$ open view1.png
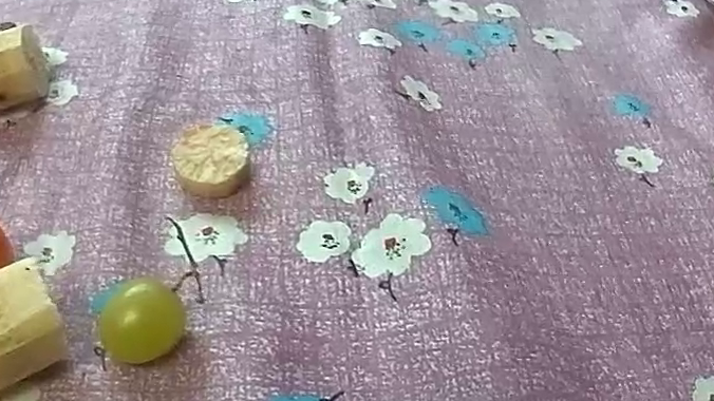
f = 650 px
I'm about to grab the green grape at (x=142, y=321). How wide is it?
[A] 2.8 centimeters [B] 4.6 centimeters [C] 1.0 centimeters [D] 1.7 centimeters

A

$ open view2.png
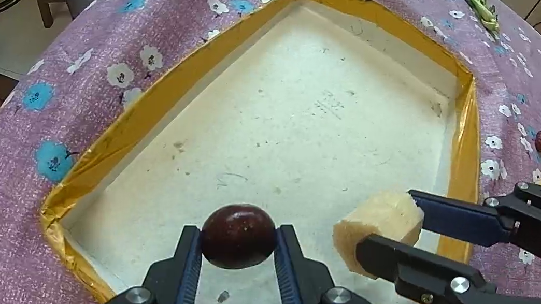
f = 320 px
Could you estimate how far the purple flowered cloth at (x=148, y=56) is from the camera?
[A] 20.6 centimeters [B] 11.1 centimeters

A

